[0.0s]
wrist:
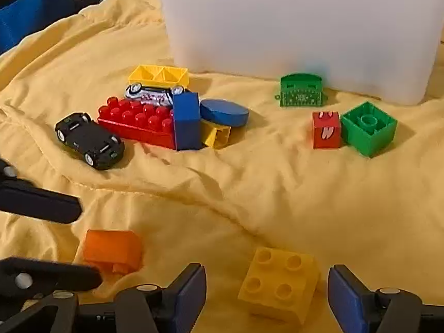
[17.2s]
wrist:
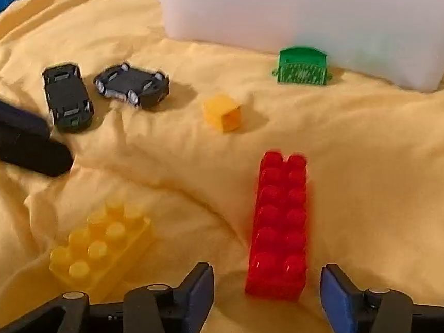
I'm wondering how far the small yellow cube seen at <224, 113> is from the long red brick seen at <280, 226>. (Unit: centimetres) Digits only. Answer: 9.3
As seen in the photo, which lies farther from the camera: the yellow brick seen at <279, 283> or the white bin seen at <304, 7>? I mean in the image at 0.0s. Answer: white bin
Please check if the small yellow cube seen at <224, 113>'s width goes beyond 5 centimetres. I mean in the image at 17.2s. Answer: no
